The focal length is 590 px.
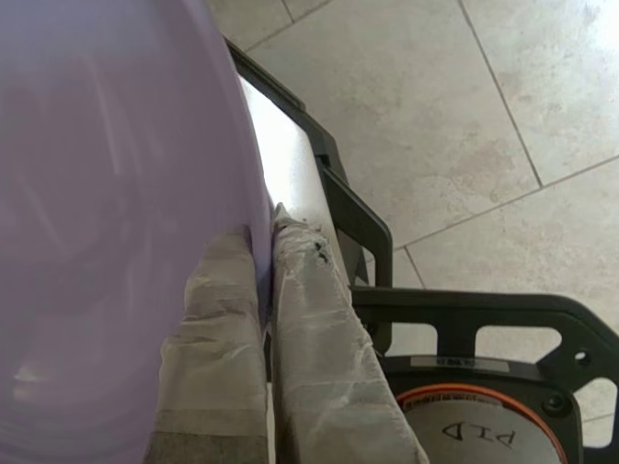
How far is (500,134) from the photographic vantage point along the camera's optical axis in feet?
2.558

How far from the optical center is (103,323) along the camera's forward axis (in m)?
0.183

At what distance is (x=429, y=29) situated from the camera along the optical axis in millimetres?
759

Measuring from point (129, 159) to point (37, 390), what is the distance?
0.089 metres

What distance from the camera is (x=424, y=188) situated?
81.3 centimetres

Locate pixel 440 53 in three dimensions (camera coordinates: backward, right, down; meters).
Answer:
(-0.765, 0.153, -0.213)

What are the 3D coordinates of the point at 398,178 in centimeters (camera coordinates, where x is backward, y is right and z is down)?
(-81.4, 11.3, -6.8)

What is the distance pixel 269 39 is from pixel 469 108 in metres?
0.265

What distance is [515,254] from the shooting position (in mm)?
819

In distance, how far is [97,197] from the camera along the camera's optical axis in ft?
0.567

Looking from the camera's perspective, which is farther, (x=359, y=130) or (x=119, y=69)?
(x=359, y=130)

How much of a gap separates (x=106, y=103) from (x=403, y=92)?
661mm

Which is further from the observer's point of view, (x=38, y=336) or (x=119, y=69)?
(x=38, y=336)

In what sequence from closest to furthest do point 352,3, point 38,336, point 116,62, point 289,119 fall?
point 116,62
point 38,336
point 289,119
point 352,3

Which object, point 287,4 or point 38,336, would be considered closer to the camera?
point 38,336

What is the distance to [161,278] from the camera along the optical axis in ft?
0.555

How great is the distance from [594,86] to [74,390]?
0.724m

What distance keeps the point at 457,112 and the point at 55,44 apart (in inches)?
26.63

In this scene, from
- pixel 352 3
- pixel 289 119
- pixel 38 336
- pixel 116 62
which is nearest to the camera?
pixel 116 62

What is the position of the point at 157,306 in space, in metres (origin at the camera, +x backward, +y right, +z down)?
(-0.172, -0.045, 0.022)

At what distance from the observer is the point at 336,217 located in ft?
2.005

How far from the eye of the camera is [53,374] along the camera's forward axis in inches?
7.42

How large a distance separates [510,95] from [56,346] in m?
0.691
